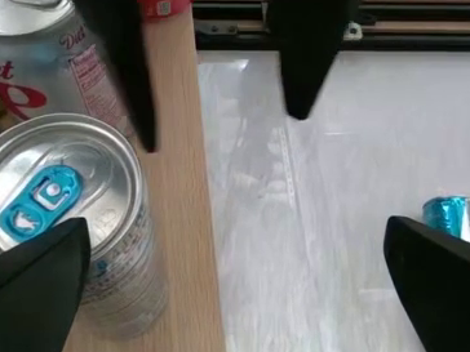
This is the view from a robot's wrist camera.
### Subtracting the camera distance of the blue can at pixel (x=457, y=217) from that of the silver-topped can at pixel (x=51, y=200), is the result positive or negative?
negative

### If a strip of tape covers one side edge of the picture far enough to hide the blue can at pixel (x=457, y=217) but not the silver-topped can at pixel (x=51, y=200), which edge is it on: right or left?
right

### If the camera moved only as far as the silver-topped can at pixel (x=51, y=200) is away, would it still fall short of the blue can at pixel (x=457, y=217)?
yes

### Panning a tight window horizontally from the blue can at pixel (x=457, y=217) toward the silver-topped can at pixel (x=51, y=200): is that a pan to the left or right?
left

